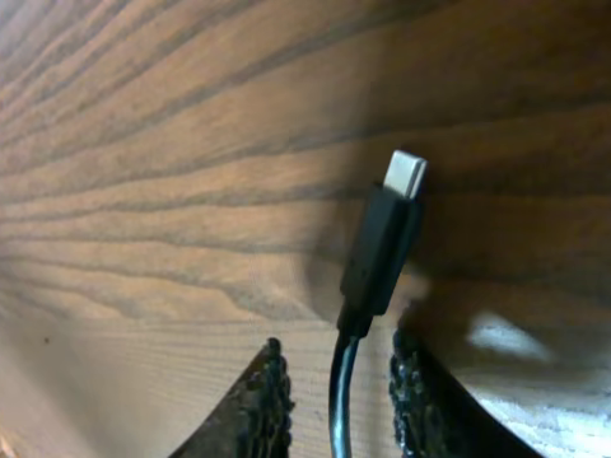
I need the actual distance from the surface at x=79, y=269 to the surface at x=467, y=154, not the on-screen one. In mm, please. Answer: About 174 mm, straight-line.
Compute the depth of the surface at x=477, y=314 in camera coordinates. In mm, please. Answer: The surface at x=477, y=314 sits about 78 mm away.
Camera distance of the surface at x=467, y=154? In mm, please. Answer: Around 67 mm.
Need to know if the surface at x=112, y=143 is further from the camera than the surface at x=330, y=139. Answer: yep
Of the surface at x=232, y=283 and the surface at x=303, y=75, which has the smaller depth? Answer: Going with the surface at x=303, y=75.
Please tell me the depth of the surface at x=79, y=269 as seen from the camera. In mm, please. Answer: Maybe 184 mm.
